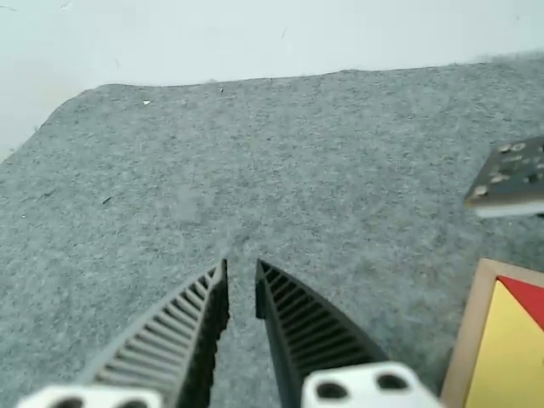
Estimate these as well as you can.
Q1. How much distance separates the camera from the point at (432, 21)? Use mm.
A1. 368

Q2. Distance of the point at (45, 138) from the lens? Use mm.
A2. 398

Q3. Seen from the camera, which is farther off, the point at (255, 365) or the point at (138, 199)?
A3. point at (138, 199)

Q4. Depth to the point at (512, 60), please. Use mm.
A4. 310

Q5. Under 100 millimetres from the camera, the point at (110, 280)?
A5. No

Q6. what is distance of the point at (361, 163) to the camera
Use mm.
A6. 273

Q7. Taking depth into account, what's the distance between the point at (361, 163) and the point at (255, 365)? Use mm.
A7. 154

